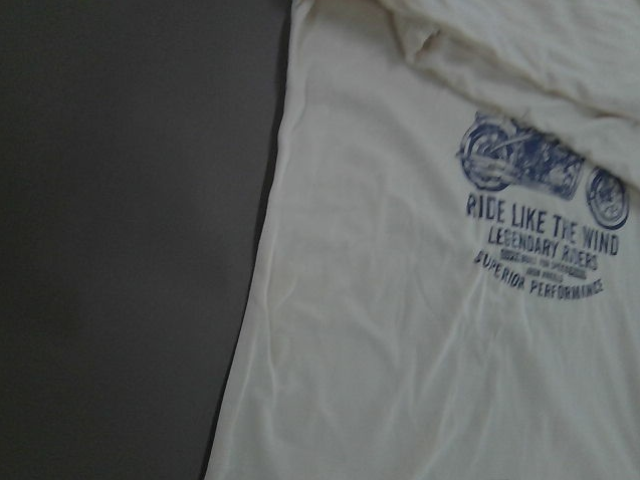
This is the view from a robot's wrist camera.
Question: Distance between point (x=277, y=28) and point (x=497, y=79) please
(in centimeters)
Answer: roughly 15.7 centimeters

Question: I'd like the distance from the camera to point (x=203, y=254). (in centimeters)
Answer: 24.5 centimeters, roughly.

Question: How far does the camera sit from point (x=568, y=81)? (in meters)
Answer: That's 0.344 meters.

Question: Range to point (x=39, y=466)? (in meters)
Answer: Roughly 0.213 meters.

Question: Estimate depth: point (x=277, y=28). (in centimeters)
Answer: Around 26.6 centimeters.

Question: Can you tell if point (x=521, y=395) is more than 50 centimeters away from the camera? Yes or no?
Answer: no

